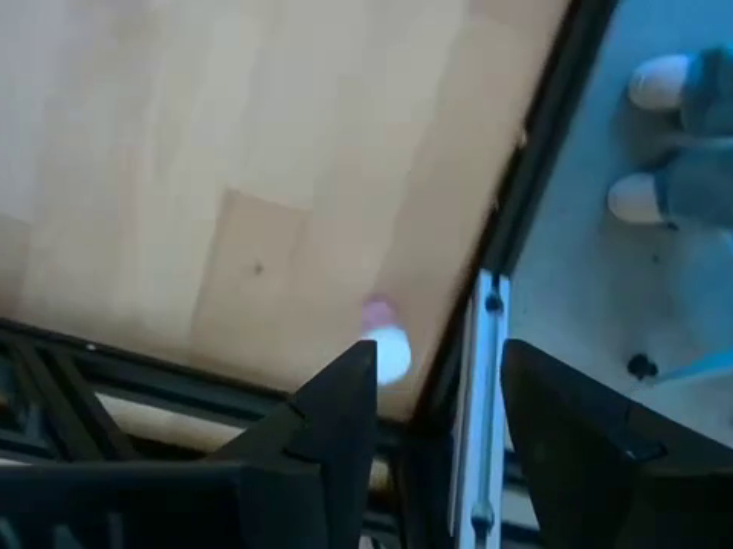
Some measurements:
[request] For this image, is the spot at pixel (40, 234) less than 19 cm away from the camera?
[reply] no
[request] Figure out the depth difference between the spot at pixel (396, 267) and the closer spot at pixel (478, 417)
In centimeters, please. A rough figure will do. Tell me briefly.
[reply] Around 4 cm deeper.
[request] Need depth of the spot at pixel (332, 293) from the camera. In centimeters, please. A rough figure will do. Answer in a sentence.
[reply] The spot at pixel (332, 293) sits about 29 cm away.
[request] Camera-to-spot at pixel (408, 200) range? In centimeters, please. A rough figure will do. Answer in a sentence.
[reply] The depth is 28 cm.
